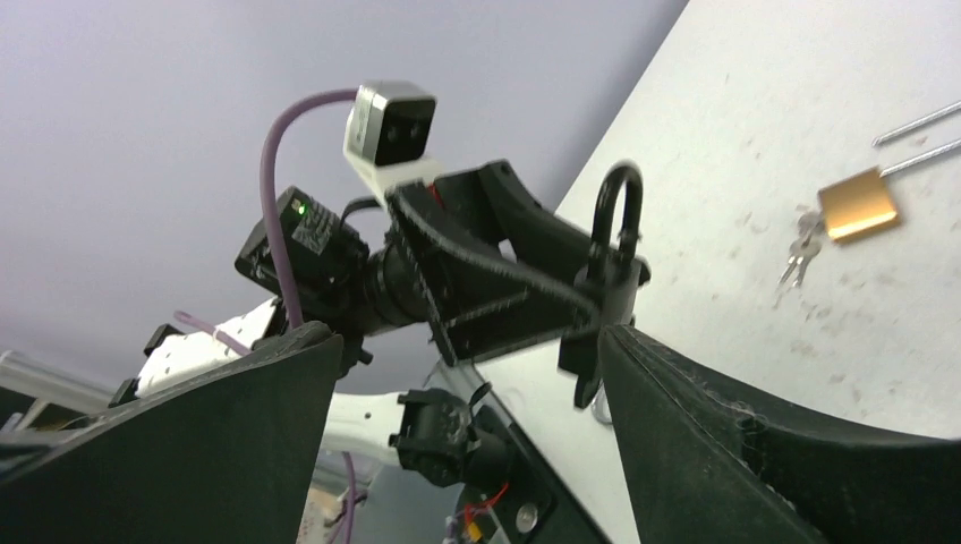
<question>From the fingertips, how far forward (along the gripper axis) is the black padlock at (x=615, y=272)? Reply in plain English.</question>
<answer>Around 6.7 cm to go.</answer>
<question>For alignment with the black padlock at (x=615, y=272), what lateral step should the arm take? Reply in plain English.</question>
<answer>Around 6.9 cm to the right.</answer>
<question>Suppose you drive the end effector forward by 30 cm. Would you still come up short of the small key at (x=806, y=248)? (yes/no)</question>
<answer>no</answer>
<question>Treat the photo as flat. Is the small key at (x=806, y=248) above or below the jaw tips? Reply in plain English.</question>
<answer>In the photo, the small key at (x=806, y=248) is above the jaw tips.</answer>
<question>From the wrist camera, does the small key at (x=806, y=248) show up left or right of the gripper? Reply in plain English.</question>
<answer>Should be right.</answer>
